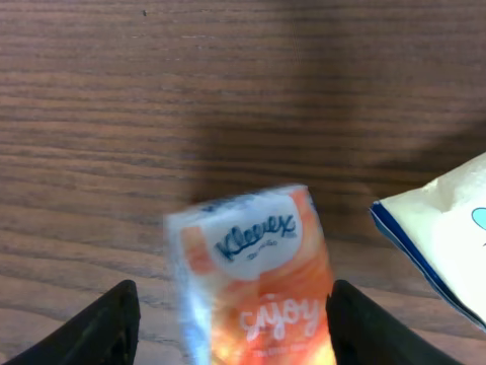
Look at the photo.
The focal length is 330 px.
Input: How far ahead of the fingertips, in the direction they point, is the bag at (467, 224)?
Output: 2.4 cm
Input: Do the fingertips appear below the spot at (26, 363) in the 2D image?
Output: No
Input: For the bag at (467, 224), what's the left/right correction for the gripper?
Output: Right by 8.2 cm
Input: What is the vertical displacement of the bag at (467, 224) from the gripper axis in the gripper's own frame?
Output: Up by 1.0 cm
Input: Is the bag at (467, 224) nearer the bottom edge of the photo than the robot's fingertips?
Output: No
